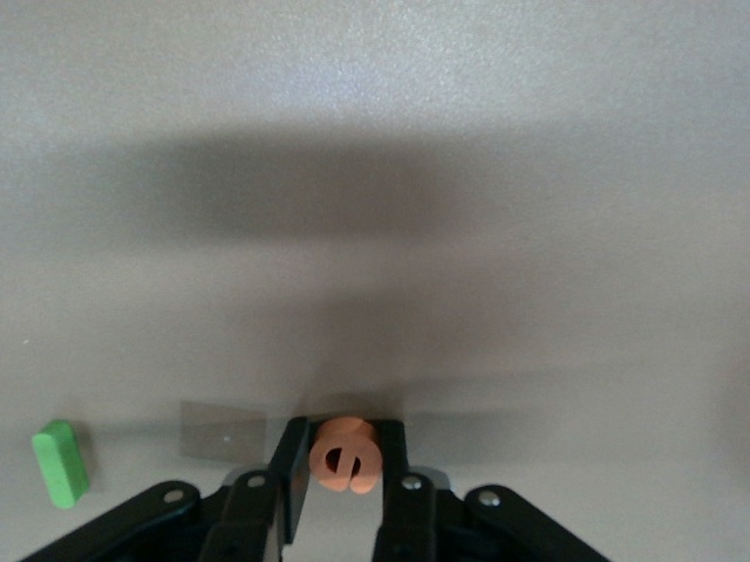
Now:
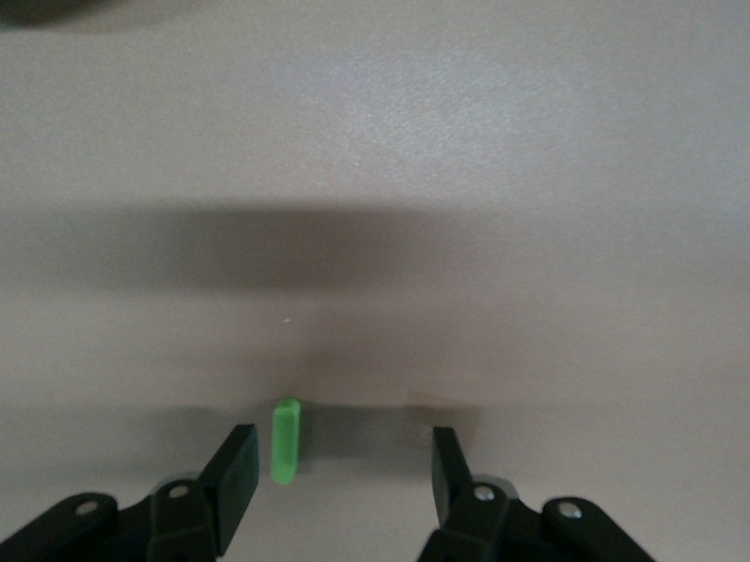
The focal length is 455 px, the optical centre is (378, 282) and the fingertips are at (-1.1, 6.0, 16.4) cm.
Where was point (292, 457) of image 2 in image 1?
[64, 482]
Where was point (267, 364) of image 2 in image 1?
[22, 389]
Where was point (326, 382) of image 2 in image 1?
[91, 401]
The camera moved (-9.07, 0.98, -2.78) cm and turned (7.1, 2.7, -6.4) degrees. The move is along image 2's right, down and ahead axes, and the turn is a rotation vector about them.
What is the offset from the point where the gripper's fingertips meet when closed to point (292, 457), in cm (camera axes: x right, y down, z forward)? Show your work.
Same point in image 1: (64, 482)
Lens distortion: small
With the camera's turn undone = (64, 482) rotated by (-7.1, -2.7, 6.4) degrees = (-16, 520)
Disparity in x = -16 - 292 = -308 px
Pixels from centre = -16 - 378 = -394 px
Depth = (focal length * move right - pixels from centre * move ahead) / disparity = (455 * (-9.07) - (-394) * (-2.78)) / (-308) = (-4126.85 - 1095.32) / (-308) = -5222.17 / (-308) = 17.0 cm
Right of the camera = (x - centre x) * depth / focal length = (292 - 378) * 17.0 / 455 = -3.2 cm
Down from the camera = (y - centre y) * depth / focal length = (457 - 282) * 17.0 / 455 = 6.5 cm
Offset = (right, down, depth) - fingertips = (-3.2, 6.5, 17.0) - (-1.1, 6.0, 16.4) = (-2.1, 0.5, 0.6) cm
Between the fingers? maybe
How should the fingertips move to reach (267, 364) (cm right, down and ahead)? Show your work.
Same point in image 1: (22, 389)
Lens distortion: small
With the camera's turn undone = (22, 389) rotated by (-7.1, -2.7, 6.4) degrees = (-41, 411)
Disparity in x = -41 - 267 = -308 px
Pixels from centre = -41 - 378 = -419 px
Depth = (focal length * move right - pixels from centre * move ahead) / disparity = (455 * (-9.07) - (-419) * (-2.78)) / (-308) = (-4126.85 - 1164.82) / (-308) = -5291.67 / (-308) = 17.2 cm
Right of the camera = (x - centre x) * depth / focal length = (267 - 378) * 17.2 / 455 = -4.2 cm
Down from the camera = (y - centre y) * depth / focal length = (364 - 282) * 17.2 / 455 = 3.1 cm
Offset = (right, down, depth) - fingertips = (-4.2, 3.1, 17.2) - (-1.1, 6.0, 16.4) = (-3.1, -2.9, 0.8) cm
Between the fingers? no
